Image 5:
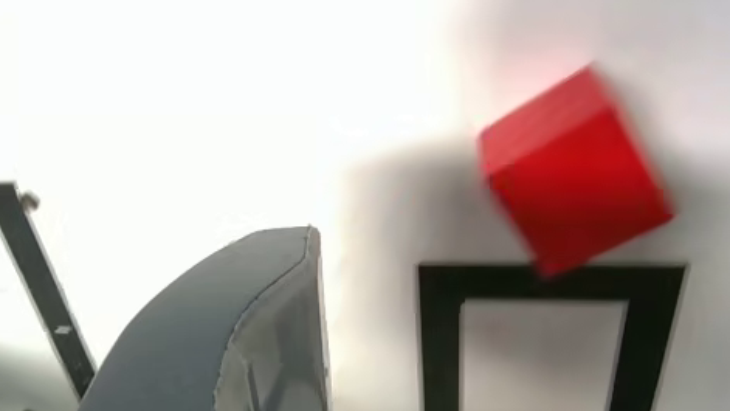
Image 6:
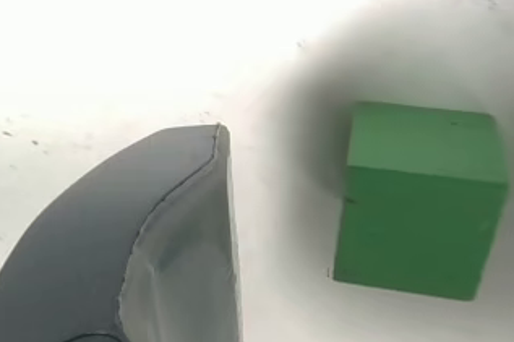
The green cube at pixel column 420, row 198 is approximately 40 mm in width.
